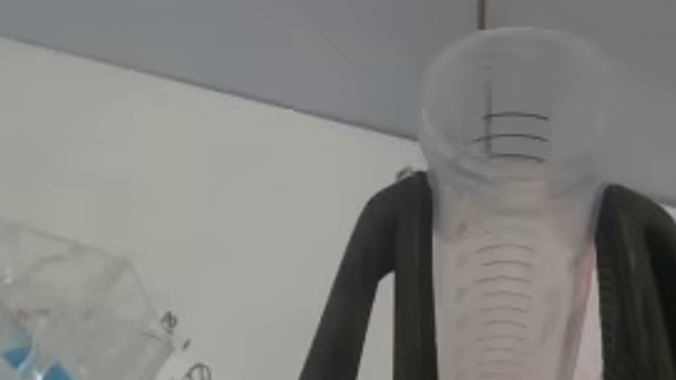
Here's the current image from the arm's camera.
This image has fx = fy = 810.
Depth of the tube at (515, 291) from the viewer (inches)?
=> 5.0 in.
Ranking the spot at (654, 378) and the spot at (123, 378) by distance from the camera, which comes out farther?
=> The spot at (123, 378).
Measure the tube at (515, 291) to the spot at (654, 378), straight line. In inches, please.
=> 1.7 in.
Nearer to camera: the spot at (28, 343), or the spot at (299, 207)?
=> The spot at (28, 343).
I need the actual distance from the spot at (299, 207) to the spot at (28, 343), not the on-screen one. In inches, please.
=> 6.8 in.
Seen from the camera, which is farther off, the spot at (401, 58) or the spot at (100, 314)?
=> The spot at (401, 58).
